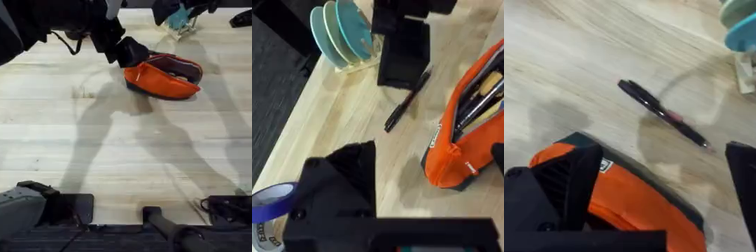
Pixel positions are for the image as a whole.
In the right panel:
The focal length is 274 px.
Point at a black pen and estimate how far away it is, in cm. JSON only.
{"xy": [662, 113], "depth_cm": 33.5}
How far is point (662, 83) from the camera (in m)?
0.337
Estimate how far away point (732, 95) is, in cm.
32.7
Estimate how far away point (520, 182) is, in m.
0.160
